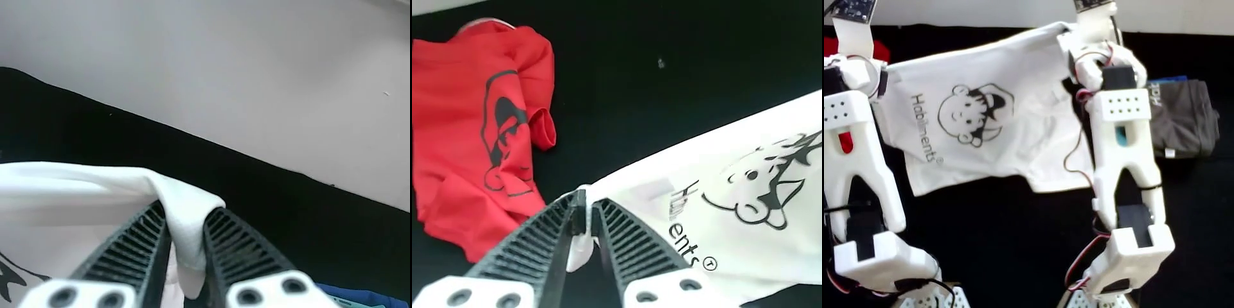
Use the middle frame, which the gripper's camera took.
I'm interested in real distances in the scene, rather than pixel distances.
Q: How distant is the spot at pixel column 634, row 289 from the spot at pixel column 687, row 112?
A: 21.6 centimetres.
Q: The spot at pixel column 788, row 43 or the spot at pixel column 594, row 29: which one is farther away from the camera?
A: The spot at pixel column 594, row 29.
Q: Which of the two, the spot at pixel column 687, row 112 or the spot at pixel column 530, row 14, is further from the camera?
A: The spot at pixel column 530, row 14.
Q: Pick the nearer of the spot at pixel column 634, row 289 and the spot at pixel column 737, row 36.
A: The spot at pixel column 634, row 289.
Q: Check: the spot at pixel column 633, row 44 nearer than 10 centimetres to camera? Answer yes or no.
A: No.
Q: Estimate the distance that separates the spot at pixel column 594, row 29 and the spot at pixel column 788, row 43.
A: 18.2 centimetres.
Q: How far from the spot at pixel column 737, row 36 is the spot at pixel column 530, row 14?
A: 21.4 centimetres.
